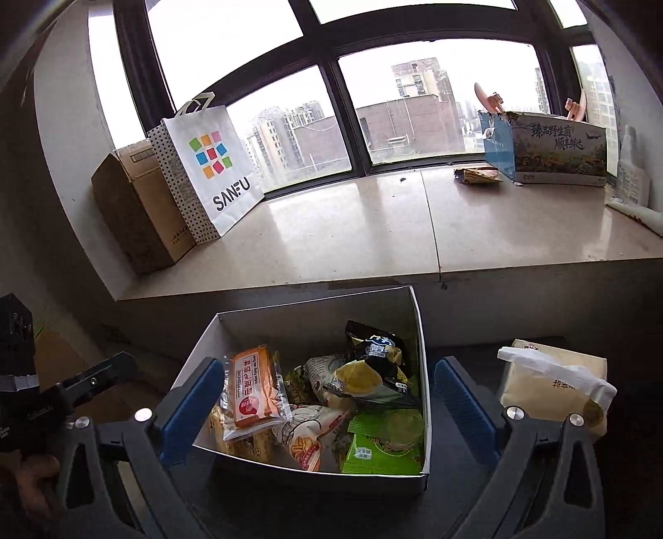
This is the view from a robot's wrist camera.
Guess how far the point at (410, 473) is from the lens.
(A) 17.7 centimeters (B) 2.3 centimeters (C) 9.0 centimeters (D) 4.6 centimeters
(A)
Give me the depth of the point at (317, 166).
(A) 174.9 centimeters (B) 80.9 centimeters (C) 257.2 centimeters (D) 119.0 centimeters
(B)
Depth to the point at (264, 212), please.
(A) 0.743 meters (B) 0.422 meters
(A)
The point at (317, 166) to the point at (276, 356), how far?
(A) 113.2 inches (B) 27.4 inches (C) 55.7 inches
(B)
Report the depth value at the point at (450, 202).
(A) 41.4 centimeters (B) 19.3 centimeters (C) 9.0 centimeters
(A)
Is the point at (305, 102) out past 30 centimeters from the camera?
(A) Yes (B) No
(A)
